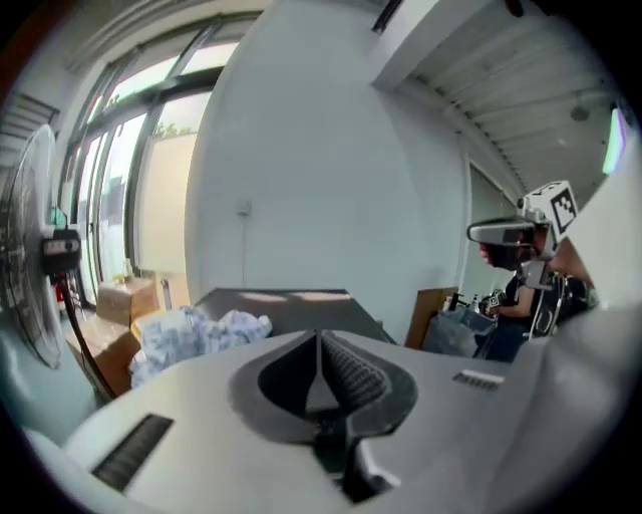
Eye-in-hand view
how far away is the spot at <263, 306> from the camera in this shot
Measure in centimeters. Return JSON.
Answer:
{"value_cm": 48.9}
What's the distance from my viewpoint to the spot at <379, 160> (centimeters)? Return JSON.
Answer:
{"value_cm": 90.8}
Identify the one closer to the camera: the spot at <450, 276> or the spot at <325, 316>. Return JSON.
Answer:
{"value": "spot at <325, 316>"}
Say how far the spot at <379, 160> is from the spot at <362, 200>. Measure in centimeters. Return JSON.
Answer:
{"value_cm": 33.6}
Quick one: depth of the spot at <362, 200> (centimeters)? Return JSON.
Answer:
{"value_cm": 93.1}
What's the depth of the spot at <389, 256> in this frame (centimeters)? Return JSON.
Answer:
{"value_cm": 102.8}
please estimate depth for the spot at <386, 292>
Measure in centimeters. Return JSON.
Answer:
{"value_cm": 107.2}
